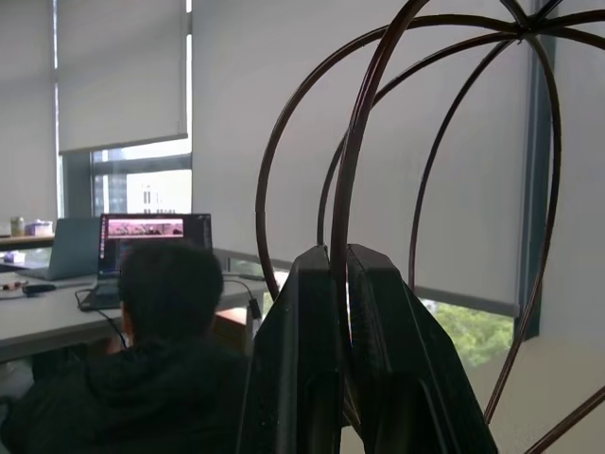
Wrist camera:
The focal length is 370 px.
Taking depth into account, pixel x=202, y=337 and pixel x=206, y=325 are 3.5cm apart.
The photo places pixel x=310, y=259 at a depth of 8.1cm.
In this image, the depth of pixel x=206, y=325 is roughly 59.7cm.
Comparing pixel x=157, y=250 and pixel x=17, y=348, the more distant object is pixel x=17, y=348.
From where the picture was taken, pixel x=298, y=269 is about 7.7cm away.
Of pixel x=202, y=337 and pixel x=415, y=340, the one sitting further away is pixel x=202, y=337.
